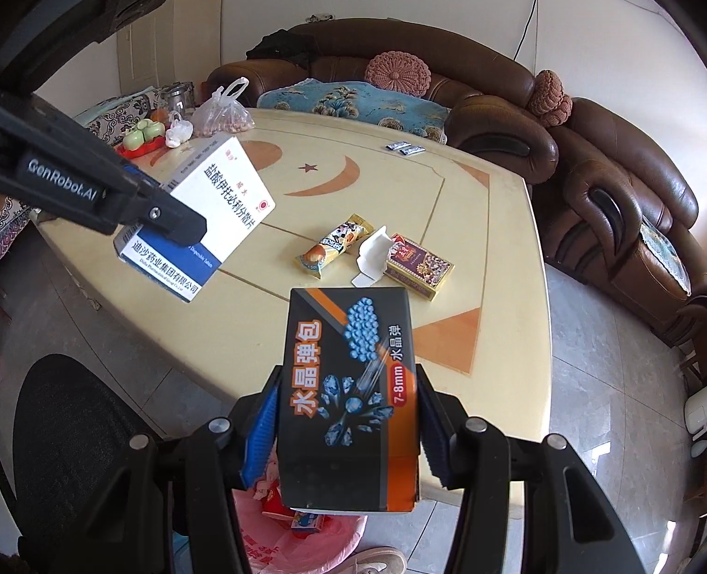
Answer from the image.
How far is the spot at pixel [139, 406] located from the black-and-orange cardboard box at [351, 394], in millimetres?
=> Roughly 826 millimetres
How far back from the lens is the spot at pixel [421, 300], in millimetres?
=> Roughly 323 millimetres
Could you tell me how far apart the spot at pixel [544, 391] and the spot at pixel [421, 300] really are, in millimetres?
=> Roughly 187 millimetres
